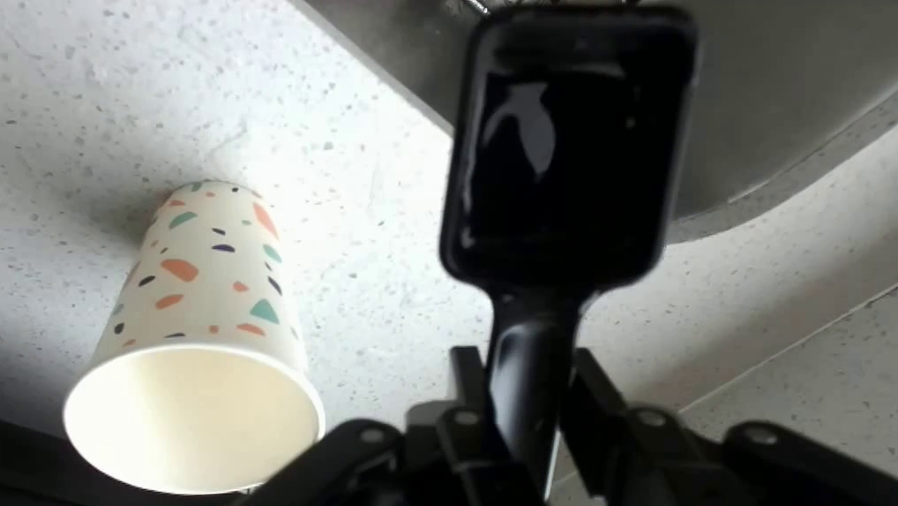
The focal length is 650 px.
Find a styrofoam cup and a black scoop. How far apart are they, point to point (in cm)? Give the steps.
Styrofoam cup: at (211, 266), depth: about 23.3 cm
Black scoop: at (568, 177), depth: about 13.0 cm
Gap in the image plane: about 10.2 cm
Depth gap = 23.3 - 13.0 = 10.3 cm
Distance = sqrt(gap in the image plane^2 + depth gap^2) = sqrt(10.2^2 + 10.3^2) = 14.5 cm
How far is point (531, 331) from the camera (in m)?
0.146
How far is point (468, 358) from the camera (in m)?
0.159
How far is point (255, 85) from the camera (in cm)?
25.7
